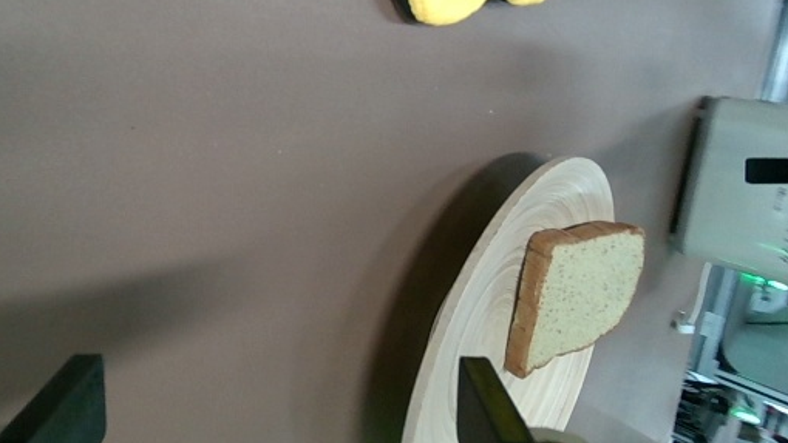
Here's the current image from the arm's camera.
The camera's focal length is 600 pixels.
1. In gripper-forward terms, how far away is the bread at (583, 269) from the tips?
Roughly 280mm.
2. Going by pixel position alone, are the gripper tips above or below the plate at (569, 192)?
The gripper tips appear below the plate at (569, 192) in the photo.
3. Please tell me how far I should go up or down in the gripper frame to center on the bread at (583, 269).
You'd move 59mm down.
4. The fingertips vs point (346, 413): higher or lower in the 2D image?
The fingertips are higher in the 2D image.
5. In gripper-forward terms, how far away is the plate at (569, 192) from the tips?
Roughly 265mm.
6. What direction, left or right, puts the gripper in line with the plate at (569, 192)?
Going by the photo, right.
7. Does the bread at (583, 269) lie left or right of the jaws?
That's right.
